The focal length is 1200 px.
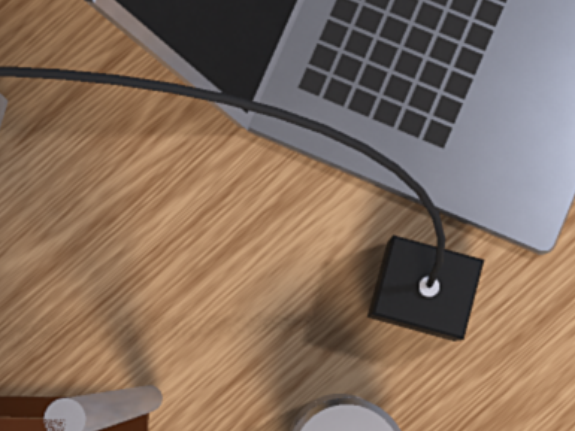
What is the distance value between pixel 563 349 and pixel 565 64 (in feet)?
0.655

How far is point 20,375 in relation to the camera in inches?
33.09

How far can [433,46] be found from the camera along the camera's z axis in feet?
2.803

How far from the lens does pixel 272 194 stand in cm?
85.5

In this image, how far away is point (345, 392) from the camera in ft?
2.749

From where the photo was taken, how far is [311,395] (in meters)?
0.838

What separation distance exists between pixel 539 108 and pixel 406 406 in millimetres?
228

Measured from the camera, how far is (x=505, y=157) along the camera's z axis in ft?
2.774

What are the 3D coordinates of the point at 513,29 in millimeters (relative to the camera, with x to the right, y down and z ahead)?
(159, -132, 857)

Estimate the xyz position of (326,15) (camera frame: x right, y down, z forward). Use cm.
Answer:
(2.8, -14.2, 85.8)

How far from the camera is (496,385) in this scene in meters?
0.838

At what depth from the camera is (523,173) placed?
84.4cm
